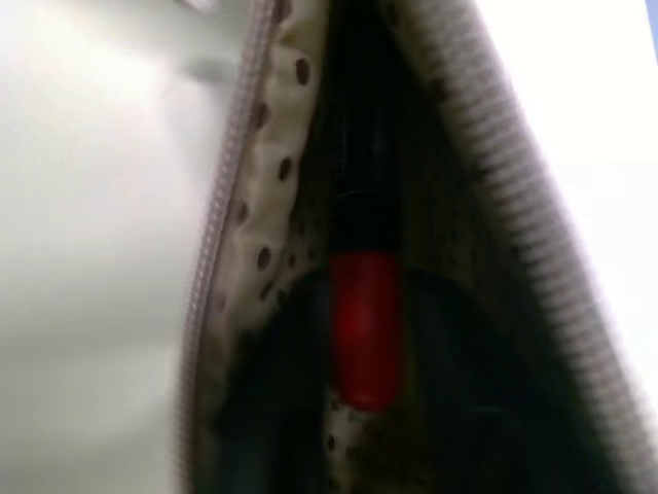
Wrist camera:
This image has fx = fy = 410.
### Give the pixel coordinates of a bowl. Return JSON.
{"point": null}

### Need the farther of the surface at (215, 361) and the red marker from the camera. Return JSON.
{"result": "red marker"}

